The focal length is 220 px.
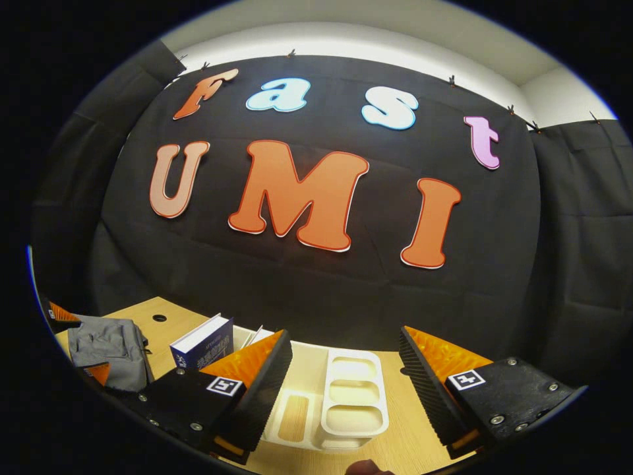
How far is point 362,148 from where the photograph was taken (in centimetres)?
52.6

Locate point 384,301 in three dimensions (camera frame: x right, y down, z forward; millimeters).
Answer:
(195, 212, 567)

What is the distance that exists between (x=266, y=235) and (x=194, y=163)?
0.377 metres

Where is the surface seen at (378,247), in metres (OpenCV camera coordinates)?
(0.167, 0.029, 0.549)

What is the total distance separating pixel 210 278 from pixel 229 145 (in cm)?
48.0

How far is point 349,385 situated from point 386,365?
1.090 feet

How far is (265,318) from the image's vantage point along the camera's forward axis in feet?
2.015

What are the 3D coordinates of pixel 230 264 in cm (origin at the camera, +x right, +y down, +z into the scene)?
(-26.3, 9.2, 59.9)

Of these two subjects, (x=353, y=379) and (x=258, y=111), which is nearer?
(x=353, y=379)

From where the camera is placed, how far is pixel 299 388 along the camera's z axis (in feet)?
1.131

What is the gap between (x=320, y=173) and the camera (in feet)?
1.760

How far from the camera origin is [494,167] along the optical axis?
49.4 cm

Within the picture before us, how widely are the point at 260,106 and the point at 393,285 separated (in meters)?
0.764

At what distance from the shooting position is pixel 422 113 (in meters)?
0.506

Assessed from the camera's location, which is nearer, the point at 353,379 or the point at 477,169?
the point at 353,379

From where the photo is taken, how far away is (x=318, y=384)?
33.8cm

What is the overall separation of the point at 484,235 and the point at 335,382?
24.99 inches

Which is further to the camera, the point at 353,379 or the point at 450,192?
the point at 450,192

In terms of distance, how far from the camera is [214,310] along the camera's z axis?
25.12 inches

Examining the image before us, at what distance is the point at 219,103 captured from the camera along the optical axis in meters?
0.563

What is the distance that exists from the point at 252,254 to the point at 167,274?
39.1 cm
